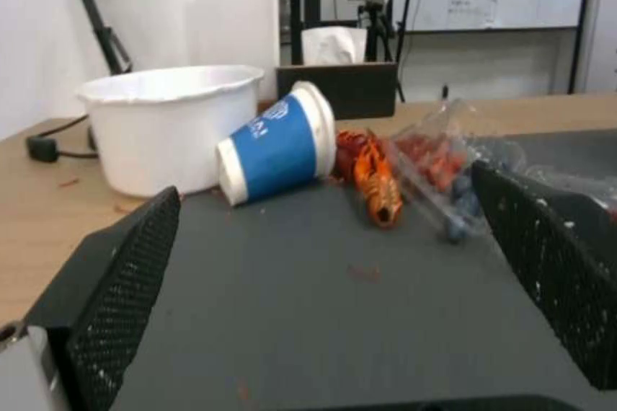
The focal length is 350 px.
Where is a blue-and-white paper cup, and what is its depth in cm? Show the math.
Pixel: (283, 150)
Opposite edges: (218, 160), (334, 121)
Span in pixels = sqrt((334 - 218)^2 + (160 - 121)^2) = 122 px
Real span ≈ 12.9 cm
Depth = focal length * real span / span in pixels = 350 * 12.9 / 122 = 37.0 cm
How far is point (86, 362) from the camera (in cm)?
7.1
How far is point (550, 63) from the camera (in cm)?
294.8
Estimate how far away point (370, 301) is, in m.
0.248
